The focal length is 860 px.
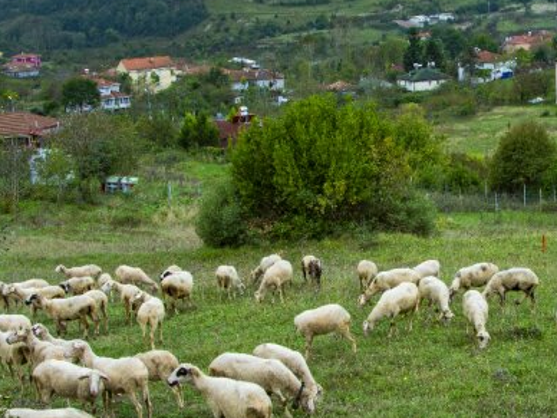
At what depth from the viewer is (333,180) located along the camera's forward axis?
28.2 meters

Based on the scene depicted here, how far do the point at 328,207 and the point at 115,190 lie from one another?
22.5m

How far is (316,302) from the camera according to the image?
59.3 feet

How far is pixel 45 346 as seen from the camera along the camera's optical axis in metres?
13.3

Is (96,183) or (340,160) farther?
(96,183)

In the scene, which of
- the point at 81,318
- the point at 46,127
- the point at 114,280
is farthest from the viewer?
the point at 46,127

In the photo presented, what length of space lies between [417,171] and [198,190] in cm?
1171

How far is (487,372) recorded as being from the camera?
12483 millimetres

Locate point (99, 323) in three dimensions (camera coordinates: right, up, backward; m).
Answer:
(-3.53, -2.31, -18.04)

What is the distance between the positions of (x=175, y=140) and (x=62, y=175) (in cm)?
2781

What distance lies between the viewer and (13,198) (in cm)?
3847

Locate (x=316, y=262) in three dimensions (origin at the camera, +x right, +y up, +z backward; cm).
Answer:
(92, -125, -2021)

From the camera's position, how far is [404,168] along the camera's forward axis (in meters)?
29.8

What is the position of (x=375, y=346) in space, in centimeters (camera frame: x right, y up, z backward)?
(166, -235, -1453)

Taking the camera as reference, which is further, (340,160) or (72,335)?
(340,160)

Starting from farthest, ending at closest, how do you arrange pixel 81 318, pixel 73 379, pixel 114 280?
pixel 114 280
pixel 81 318
pixel 73 379

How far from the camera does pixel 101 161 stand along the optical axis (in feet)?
151

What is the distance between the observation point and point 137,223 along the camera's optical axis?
37.2 m

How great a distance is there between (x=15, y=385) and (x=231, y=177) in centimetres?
1673

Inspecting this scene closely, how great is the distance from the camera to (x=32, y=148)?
168ft

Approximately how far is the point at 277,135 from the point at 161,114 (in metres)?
48.3

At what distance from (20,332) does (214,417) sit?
4.39 meters

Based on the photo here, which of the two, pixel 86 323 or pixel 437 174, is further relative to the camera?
pixel 437 174
